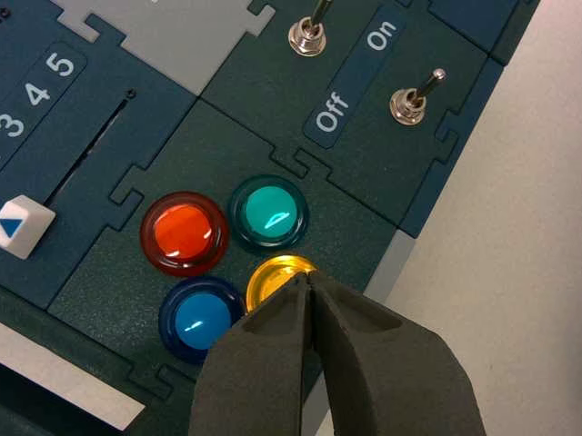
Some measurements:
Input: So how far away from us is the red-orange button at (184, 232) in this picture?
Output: 5.6 inches.
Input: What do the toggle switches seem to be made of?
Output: Shiny metal
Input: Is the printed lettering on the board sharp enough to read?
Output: Yes, it is readable
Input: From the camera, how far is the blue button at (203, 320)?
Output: 5.6 inches.
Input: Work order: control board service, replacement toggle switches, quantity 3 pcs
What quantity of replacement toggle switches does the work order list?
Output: 3 pcs
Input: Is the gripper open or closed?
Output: The gripper looks closed, with its fingers together.
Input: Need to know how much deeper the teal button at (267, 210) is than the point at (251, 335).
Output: 2.5 inches.
